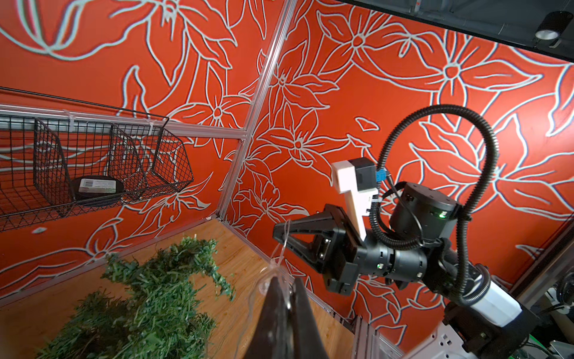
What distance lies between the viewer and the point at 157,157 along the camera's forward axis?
58.6 centimetres

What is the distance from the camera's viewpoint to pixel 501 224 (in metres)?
0.57

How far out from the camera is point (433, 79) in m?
0.60

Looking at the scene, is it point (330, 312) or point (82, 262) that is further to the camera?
point (330, 312)

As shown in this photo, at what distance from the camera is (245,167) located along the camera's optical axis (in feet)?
3.05

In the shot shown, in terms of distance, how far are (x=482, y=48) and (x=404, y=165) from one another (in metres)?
0.35

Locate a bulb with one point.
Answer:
[267,284]

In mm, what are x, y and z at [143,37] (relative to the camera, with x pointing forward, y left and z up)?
(439, 322, 278)

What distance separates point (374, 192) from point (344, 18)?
2.243 ft

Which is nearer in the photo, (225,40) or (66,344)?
(66,344)

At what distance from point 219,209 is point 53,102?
691 mm

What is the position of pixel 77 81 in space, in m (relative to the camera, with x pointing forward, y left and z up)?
(0.386, 0.410, 0.166)

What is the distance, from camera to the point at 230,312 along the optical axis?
594 mm

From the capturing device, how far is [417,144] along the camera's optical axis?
638 mm

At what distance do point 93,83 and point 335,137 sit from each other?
2.162 feet

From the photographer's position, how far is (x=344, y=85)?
710 mm

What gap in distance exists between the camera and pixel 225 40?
2.003 ft

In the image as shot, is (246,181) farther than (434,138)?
Yes
